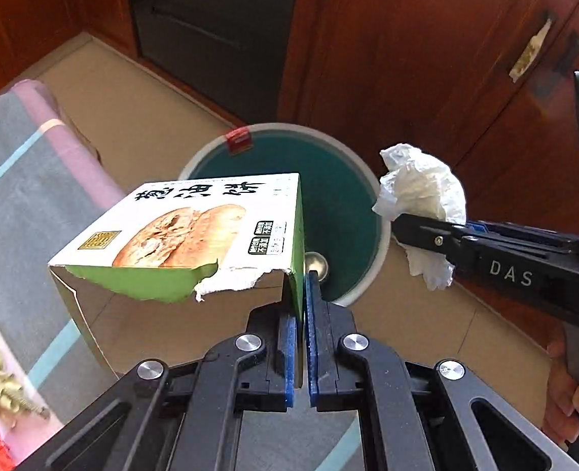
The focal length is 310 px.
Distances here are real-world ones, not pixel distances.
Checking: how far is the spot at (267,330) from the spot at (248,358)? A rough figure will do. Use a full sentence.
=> The segment joining the spot at (267,330) and the spot at (248,358) has a length of 15 mm.
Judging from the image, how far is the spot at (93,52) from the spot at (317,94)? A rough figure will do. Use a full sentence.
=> The spot at (93,52) and the spot at (317,94) are 1119 mm apart.
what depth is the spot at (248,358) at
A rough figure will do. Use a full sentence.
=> Measured from the camera, the spot at (248,358) is 75 mm away.
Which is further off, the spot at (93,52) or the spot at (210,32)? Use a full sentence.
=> From the camera's viewpoint, the farther of the spot at (93,52) and the spot at (210,32) is the spot at (93,52).
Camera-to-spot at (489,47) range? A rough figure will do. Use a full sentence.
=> The spot at (489,47) has a depth from the camera of 284 mm.
